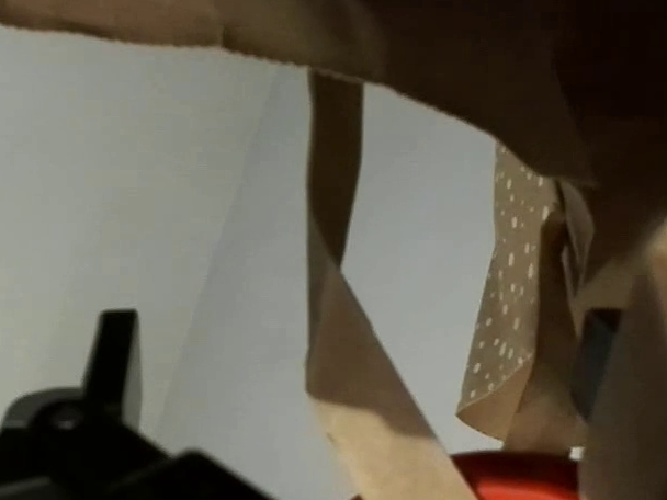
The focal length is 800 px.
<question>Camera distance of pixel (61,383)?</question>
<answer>111.6 centimeters.</answer>
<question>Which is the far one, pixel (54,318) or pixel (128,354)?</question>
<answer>Pixel (54,318).</answer>
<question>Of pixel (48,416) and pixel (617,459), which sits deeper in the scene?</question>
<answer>Pixel (617,459).</answer>
